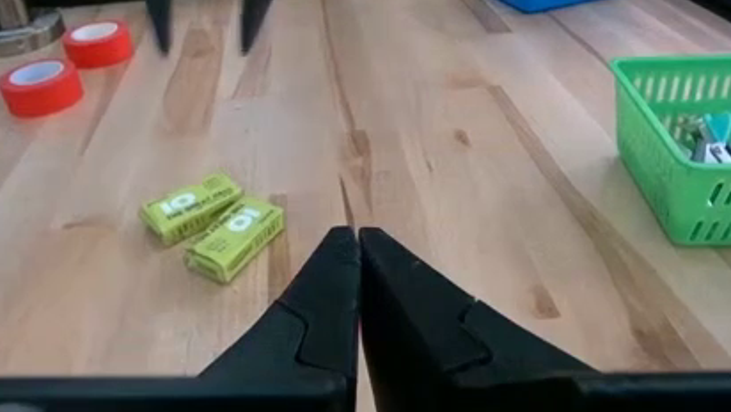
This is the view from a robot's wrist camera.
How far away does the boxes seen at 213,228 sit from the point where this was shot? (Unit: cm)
I'd say 29.6 centimeters.
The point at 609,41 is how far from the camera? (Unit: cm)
It's 49.5 centimeters away.
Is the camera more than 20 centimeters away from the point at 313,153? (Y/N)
Y
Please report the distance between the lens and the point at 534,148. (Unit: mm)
The point at 534,148 sits about 373 millimeters away.
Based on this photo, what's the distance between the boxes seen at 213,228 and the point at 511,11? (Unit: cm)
My estimate is 39.6 centimeters.
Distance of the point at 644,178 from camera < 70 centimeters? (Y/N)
Y
